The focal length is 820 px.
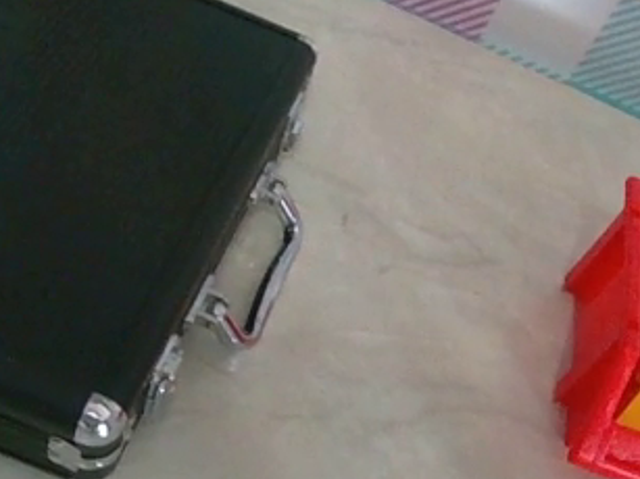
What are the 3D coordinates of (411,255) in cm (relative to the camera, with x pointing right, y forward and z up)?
(5.7, 50.9, -1.0)

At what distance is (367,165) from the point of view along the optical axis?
0.551m

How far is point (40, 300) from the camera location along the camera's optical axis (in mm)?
338

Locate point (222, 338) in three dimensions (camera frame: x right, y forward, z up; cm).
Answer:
(-4.9, 41.0, -5.0)

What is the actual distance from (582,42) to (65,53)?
0.444m

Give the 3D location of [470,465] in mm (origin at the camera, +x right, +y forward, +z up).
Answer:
(79, 423, -119)

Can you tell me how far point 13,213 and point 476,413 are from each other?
0.259 meters

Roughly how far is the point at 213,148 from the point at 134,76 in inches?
2.46

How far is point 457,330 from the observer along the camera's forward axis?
482mm

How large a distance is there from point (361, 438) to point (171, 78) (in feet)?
0.714

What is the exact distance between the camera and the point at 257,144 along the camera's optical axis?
1.438 feet

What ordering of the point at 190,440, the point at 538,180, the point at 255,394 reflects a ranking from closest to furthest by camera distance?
the point at 190,440, the point at 255,394, the point at 538,180

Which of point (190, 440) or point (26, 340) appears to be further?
point (190, 440)

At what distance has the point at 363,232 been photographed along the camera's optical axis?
0.510 m

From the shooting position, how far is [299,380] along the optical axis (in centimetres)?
42.6

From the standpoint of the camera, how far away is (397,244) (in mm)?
512

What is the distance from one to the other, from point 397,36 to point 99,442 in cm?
44.8

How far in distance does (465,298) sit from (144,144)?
0.213m

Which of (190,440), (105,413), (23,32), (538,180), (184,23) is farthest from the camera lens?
(538,180)

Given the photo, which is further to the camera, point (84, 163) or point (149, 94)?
point (149, 94)

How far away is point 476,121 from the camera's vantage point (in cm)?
62.1

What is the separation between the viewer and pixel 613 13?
2.200 feet

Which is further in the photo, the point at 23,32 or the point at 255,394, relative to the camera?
the point at 23,32
